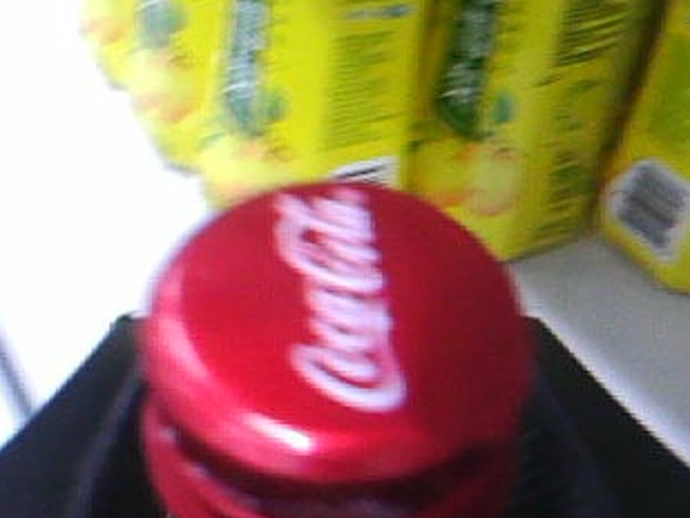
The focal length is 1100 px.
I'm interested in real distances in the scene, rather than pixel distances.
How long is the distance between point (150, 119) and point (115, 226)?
0.048 m

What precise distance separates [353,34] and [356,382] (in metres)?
0.242

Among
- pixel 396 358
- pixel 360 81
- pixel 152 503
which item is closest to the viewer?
pixel 396 358

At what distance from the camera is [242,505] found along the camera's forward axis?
0.256 ft

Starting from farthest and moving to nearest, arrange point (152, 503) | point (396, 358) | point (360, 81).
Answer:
point (360, 81), point (152, 503), point (396, 358)

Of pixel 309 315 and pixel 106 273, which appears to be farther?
pixel 106 273

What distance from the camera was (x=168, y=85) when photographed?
38.6 cm

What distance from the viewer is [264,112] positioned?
12.95 inches

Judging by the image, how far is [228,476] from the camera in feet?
0.257

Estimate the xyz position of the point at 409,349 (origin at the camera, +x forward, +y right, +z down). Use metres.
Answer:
(0.081, 0.005, 0.006)

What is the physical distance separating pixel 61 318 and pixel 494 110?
0.149 meters

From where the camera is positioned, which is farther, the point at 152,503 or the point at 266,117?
the point at 266,117

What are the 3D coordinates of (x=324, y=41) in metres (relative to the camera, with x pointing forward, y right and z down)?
(0.306, -0.005, -0.061)

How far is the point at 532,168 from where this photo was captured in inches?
14.09

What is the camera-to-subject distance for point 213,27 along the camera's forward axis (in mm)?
348

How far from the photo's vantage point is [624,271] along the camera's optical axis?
1.300 feet

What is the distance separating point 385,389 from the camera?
3.08 inches

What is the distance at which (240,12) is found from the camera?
0.320 m

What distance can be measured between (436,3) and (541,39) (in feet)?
0.113

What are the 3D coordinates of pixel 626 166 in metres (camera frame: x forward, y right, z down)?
(0.383, 0.098, -0.032)

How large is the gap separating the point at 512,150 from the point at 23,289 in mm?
161

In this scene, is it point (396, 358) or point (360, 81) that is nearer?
point (396, 358)
